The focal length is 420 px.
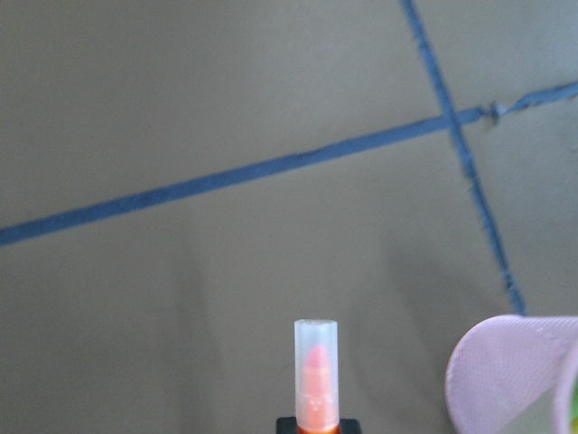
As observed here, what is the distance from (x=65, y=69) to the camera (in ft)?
0.872

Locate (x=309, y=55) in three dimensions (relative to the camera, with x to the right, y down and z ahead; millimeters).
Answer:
(13, -111, 285)

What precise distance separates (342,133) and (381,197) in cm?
4.9

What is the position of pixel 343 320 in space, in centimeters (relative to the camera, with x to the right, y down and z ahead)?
(3.2, 6.0, 24.9)

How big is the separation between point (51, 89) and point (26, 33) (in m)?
0.044

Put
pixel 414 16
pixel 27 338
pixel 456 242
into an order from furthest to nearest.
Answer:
pixel 414 16, pixel 456 242, pixel 27 338

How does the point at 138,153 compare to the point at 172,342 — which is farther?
the point at 138,153

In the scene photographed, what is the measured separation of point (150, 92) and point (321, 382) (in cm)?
21.0

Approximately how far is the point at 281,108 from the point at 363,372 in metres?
0.171

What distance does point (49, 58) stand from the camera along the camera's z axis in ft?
0.874

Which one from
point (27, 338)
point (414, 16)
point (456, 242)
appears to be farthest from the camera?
point (414, 16)

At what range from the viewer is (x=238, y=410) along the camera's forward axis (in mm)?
232

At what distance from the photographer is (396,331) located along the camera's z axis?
250mm

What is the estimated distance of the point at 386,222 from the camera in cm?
26.5

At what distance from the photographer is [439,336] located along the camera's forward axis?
252 mm

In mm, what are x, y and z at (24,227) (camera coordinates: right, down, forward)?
(-153, 5, 242)

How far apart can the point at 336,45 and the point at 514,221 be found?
6.58 inches

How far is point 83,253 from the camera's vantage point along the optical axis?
24.2cm

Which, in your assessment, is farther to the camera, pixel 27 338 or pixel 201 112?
pixel 201 112

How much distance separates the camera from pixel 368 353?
0.246m

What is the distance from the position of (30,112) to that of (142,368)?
16.9 cm

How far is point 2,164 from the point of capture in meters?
0.249

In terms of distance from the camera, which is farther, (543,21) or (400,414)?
(543,21)
